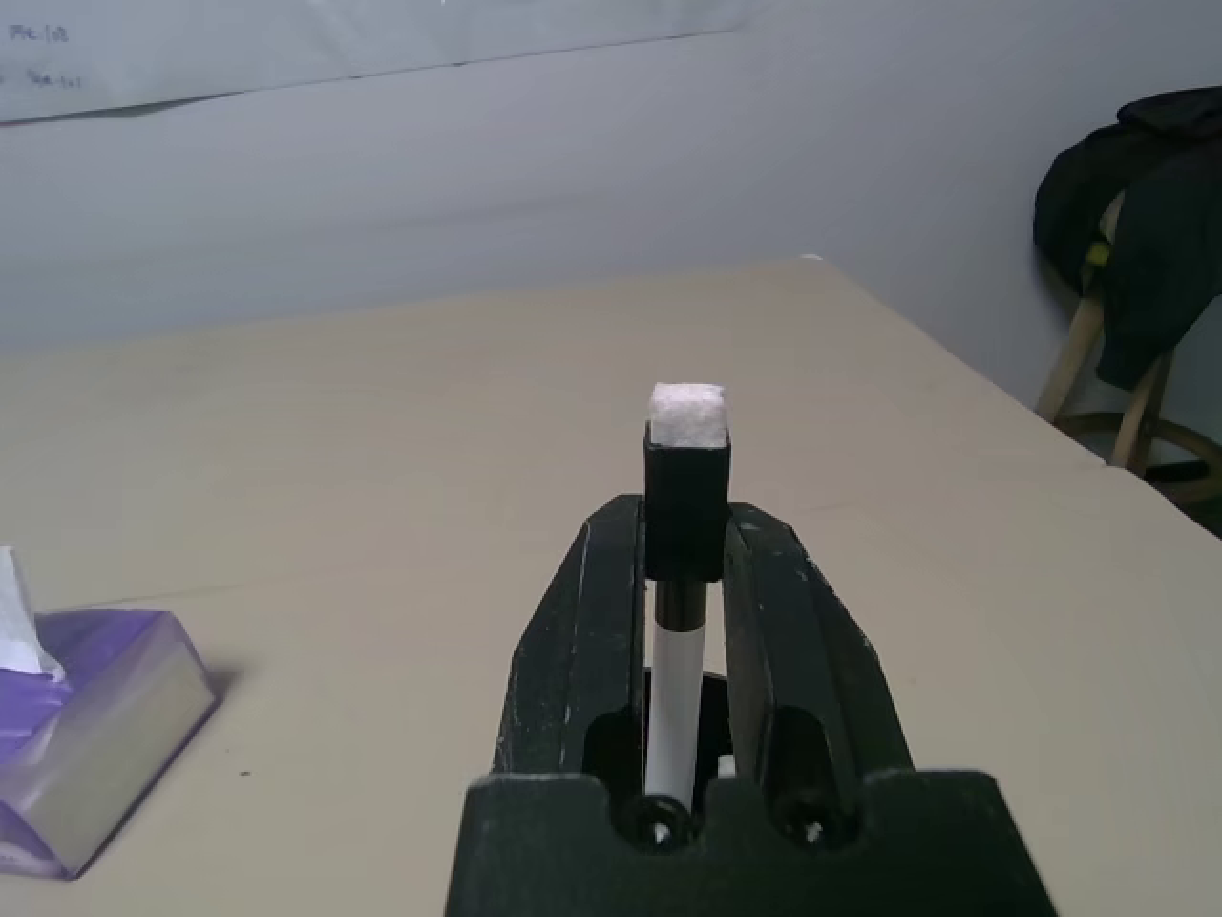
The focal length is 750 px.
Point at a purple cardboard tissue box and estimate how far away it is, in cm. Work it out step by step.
Pixel: (90, 736)
Edges: (108, 612), (108, 837)
Apparent size = 837 − 612 = 225 px
True size ≈ 9.4 cm
Depth = focal length × true size / apparent size = 750 × 9.4 / 225 = 31.3 cm
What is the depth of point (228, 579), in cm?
47.5
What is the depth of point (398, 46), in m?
1.225
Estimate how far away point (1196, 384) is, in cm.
165.9
